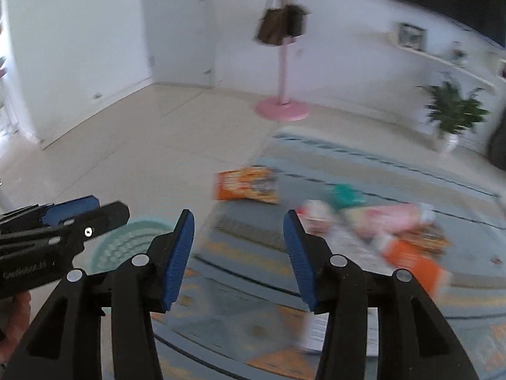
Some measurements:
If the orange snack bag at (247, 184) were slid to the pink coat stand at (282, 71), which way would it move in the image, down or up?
up

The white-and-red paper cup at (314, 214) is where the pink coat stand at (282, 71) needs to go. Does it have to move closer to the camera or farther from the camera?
closer

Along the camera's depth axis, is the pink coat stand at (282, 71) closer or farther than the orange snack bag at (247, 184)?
farther

